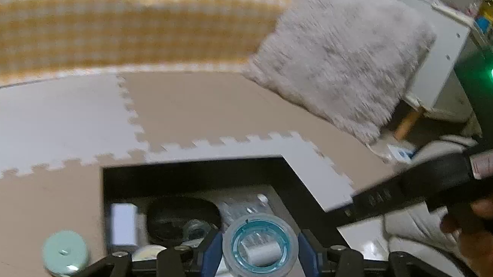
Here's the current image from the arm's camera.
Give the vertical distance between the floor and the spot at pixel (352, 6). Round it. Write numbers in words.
Twenty-six centimetres.

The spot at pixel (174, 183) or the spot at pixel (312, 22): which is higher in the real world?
The spot at pixel (312, 22).

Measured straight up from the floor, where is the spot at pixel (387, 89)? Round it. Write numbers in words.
Twelve centimetres.

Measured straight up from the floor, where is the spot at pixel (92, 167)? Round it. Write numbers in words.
Zero centimetres.

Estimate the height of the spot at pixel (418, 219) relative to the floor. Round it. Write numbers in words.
Six centimetres.

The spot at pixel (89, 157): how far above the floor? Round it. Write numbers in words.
Zero centimetres.

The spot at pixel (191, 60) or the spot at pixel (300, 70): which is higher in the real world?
The spot at pixel (300, 70).

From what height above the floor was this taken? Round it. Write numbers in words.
Twenty-four centimetres.

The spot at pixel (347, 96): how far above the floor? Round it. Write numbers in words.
Eight centimetres.

